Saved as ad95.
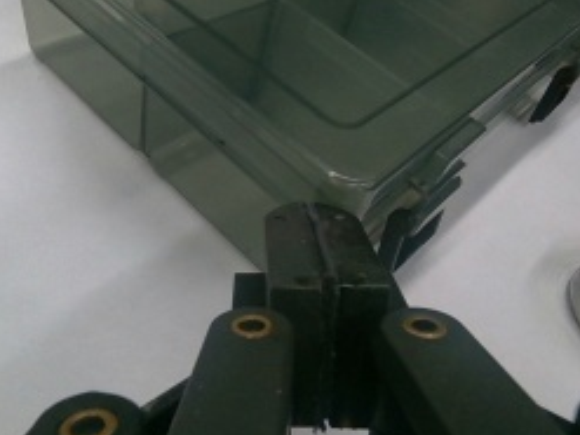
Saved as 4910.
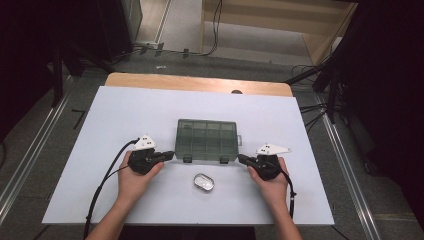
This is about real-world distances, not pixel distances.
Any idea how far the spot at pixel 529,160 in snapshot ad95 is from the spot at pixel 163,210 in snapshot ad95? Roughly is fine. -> The distance is about 6 inches.
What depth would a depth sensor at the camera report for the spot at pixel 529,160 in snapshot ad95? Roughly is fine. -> Roughly 8 inches.
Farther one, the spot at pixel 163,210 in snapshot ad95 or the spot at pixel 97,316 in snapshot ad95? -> The spot at pixel 163,210 in snapshot ad95 lies farther out.
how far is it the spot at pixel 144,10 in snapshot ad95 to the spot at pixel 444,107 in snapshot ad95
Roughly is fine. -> Around 3 inches, point to point.
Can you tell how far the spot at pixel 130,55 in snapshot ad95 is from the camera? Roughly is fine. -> It's 5 inches away.
